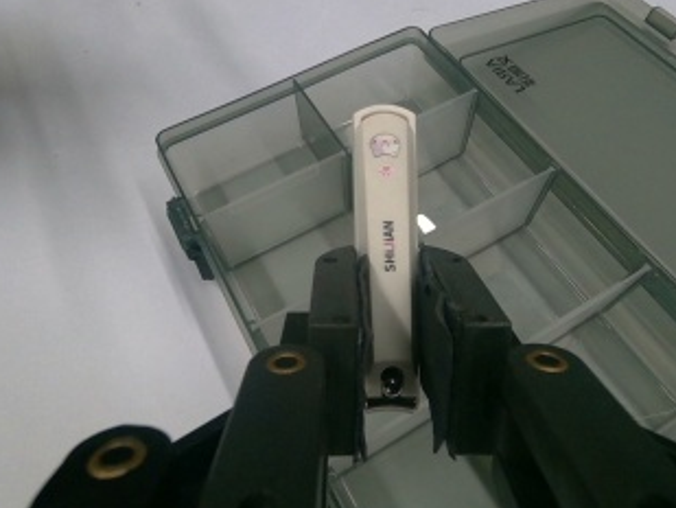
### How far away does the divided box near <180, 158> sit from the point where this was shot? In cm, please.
20.4

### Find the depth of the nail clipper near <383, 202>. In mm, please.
91

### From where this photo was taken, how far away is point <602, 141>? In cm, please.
23.0

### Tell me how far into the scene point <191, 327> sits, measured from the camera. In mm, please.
200

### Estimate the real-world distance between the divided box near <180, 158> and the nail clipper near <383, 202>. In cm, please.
14.0

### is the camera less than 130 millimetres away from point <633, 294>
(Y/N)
N

